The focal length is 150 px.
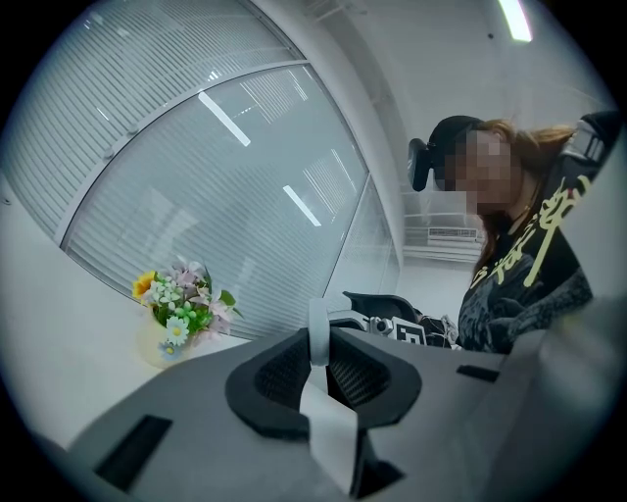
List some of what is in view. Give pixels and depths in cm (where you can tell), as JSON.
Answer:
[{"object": "blinds", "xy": [225, 123]}, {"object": "flowers", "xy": [181, 307], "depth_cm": 16.3}]

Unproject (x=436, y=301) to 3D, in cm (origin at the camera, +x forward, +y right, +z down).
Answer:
(194.1, 196.5, 81.5)

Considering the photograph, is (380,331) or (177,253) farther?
(177,253)

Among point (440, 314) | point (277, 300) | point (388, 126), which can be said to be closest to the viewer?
point (277, 300)

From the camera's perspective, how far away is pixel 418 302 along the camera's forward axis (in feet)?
6.83

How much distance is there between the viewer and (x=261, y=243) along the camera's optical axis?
1.865 feet

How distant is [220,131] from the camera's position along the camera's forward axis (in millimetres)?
385

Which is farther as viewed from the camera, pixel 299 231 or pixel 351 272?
pixel 351 272

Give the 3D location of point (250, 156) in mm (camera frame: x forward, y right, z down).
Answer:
(485, -249, -365)

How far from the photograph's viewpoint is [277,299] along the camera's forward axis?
643mm

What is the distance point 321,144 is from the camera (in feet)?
2.49

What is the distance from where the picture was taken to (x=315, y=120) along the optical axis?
2.309ft

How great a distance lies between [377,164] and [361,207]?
0.60m

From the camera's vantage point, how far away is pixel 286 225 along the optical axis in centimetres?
64.8

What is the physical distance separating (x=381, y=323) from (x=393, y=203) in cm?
194.0

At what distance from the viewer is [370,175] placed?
1.22m

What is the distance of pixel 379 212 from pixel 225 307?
5.223ft

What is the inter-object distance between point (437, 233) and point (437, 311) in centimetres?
123.0
